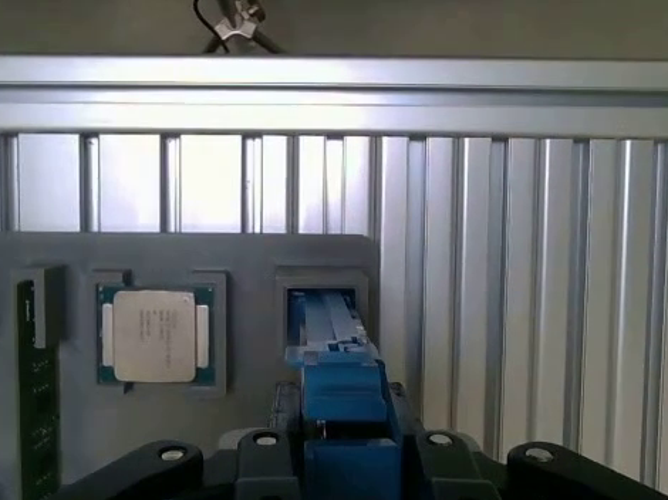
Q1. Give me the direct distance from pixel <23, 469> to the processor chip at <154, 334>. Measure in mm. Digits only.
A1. 81

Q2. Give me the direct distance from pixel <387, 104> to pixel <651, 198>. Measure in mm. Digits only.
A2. 138

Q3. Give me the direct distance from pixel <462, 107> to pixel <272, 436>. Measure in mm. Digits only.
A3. 206

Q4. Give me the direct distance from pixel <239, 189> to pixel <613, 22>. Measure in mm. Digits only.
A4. 1101

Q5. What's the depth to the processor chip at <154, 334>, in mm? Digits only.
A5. 248

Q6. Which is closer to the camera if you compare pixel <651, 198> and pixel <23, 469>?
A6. pixel <23, 469>

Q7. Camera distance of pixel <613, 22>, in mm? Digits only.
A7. 1099

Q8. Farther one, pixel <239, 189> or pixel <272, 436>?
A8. pixel <239, 189>

